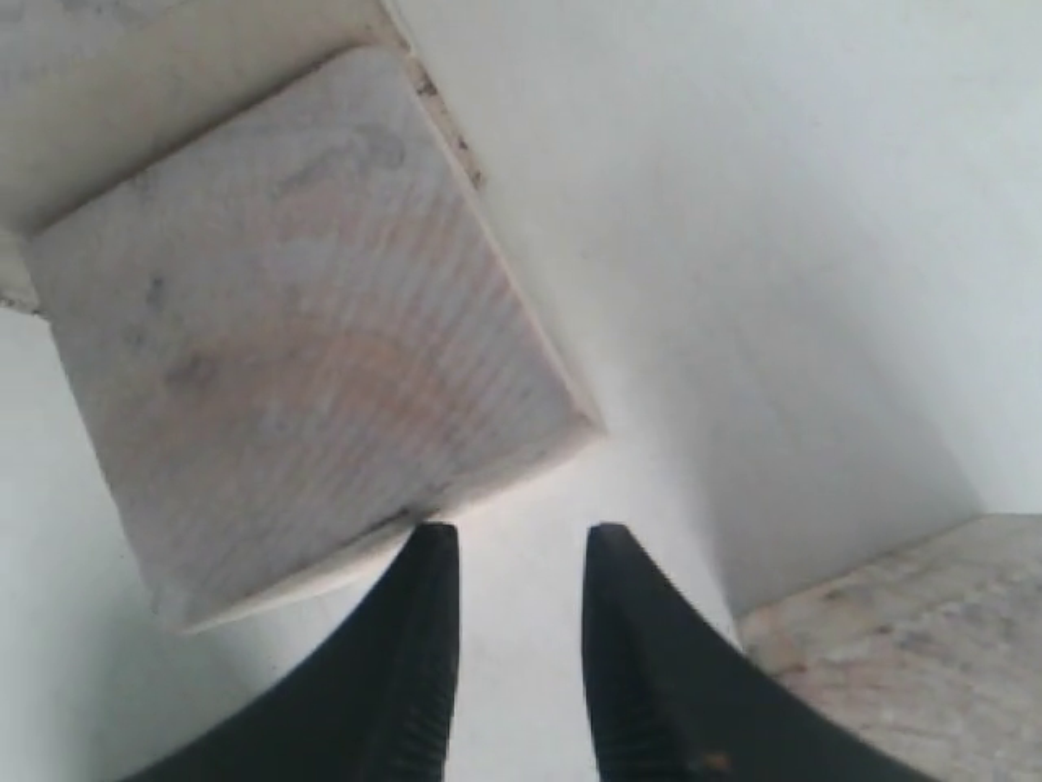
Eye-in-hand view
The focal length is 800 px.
- What does the second-largest cube measure across?
a) 2.7 centimetres
b) 6.0 centimetres
- b)
